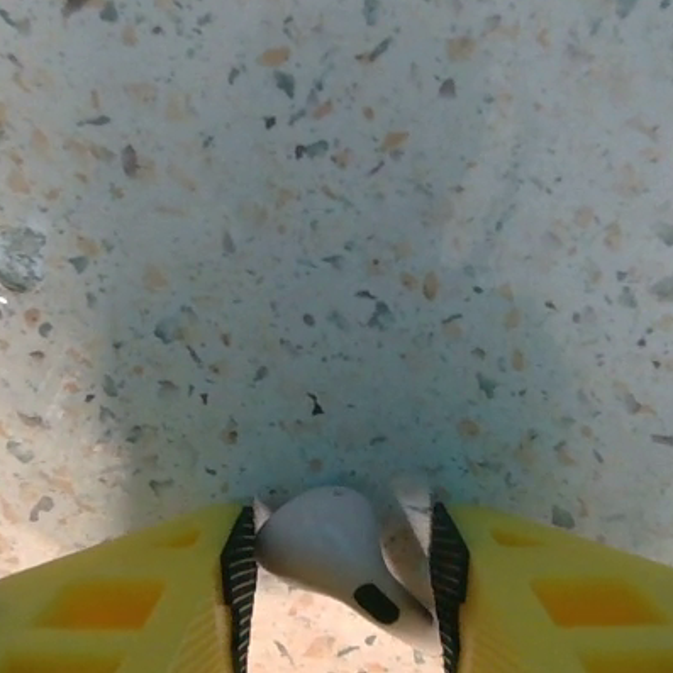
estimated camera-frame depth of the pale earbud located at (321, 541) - 9 centimeters
